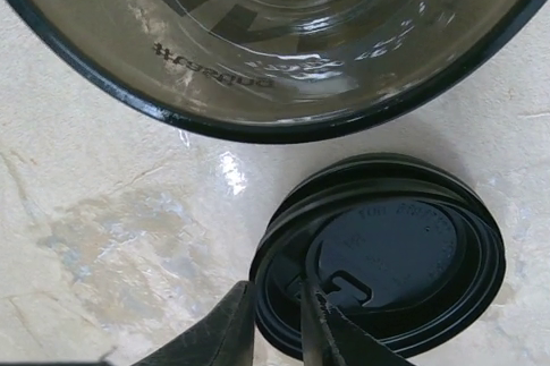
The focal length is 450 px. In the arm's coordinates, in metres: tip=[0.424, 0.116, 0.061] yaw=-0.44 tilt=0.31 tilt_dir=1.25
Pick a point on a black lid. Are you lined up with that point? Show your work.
Black lid: pixel (397, 240)
Where the gripper would land: (279, 259)
Gap right in the picture ~ 0.044 m
Gap up in the picture ~ 0.002 m
Picture right, in the arm's axes = (cos(yaw), sin(yaw)) = (cos(-0.44), sin(-0.44)) = (0.905, -0.426)
Picture up, in the arm's axes = (-sin(yaw), cos(yaw)) = (0.426, 0.905)
Move = gap right * picture right + gap up * picture up = 0.044 * (0.905, -0.426) + 0.002 * (0.426, 0.905) = (0.041, -0.017) m
Goal = tip + move = (0.424, 0.116) + (0.041, -0.017) = (0.465, 0.099) m
Distance to move = sqrt(0.041**2 + (-0.017)**2) = 0.044 m
Lined up (within 0.02 m)? 0.044 >= 0.02, so no
